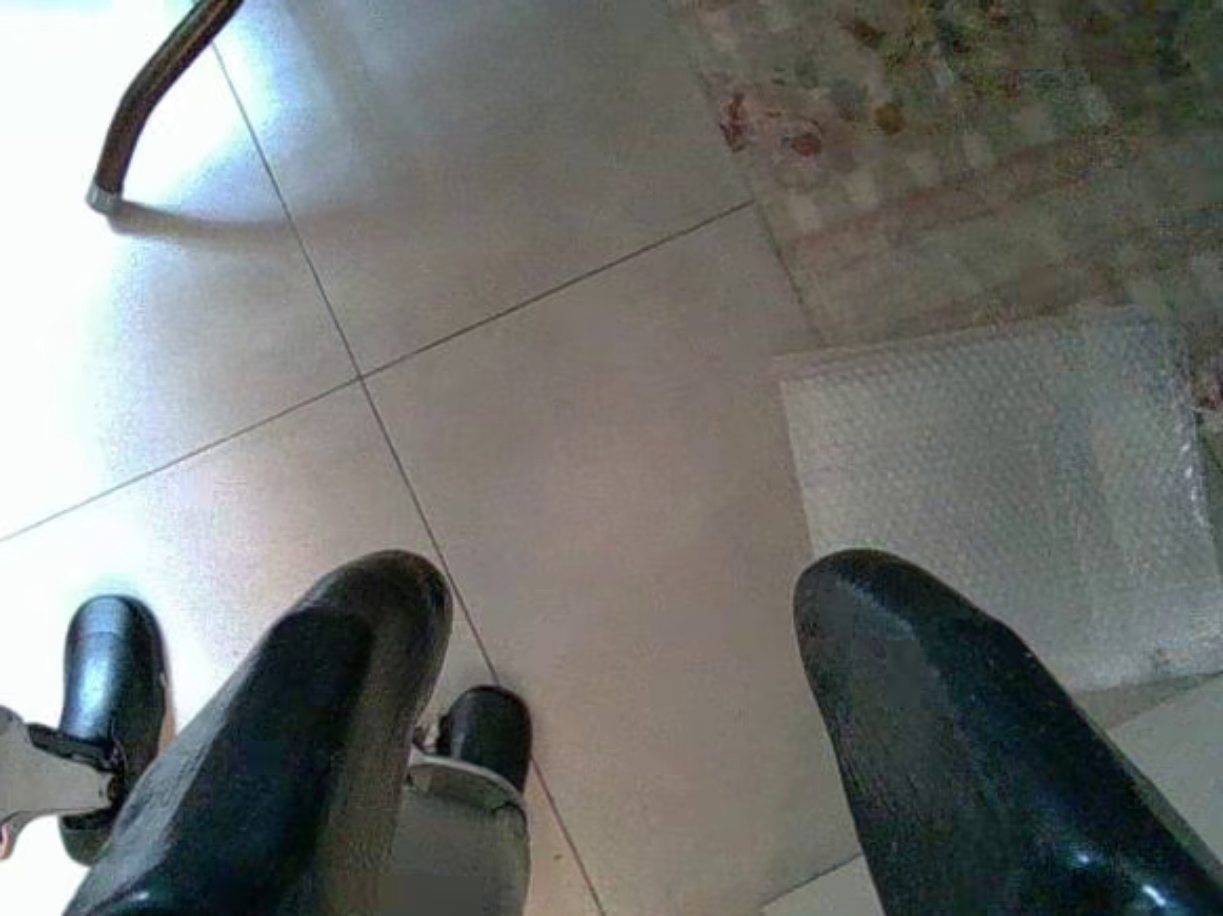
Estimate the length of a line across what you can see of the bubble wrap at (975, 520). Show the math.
Actual span: about 31.7 cm
Edge pixels: (815, 548), (1203, 482)
Apparent span = sqrt((1203 - 815)^2 + (548 - 482)^2) = 394 px
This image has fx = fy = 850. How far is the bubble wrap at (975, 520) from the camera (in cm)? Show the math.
Depth = focal length * actual span / apparent span = 850 * 31.7 / 394 = 68.4 cm
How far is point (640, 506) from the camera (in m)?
0.673
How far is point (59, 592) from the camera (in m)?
0.652
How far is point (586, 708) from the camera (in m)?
0.660
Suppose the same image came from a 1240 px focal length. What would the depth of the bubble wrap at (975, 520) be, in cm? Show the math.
Depth = focal length * actual span / apparent span = 1240 * 31.7 / 394 = 99.8 cm
